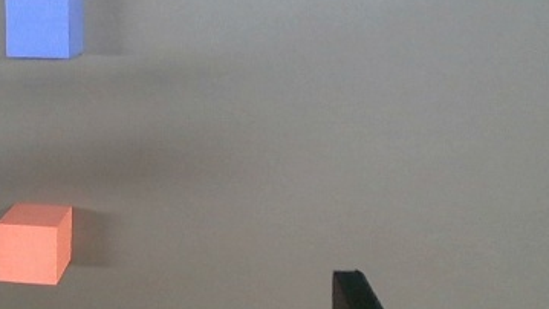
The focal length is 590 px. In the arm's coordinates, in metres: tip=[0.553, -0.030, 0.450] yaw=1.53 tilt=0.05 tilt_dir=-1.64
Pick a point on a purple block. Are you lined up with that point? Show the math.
Purple block: pixel (43, 23)
Where the gripper would land: (207, 75)
Error right in the picture ≈ -0.150 m
Error up in the picture ≈ 0.058 m
Picture right, in the arm's axes = (cos(yaw), sin(yaw)) = (cos(1.53), sin(1.53)) = (0.041, 0.999)
Picture up, in the arm's axes = (-sin(yaw), cos(yaw)) = (-0.999, 0.041)
Move = error right × picture right + error up × picture up = -0.150 × (0.041, 0.999) + 0.058 × (-0.999, 0.041) = (-0.064, -0.147) m
Goal = tip + move = (0.553, -0.030) + (-0.064, -0.147) = (0.489, -0.177) m
Length of the move = √((-0.064)² + (-0.147)²) = 0.160 m
Lined up (within 0.02 m)? 0.160 ≥ 0.02, so no
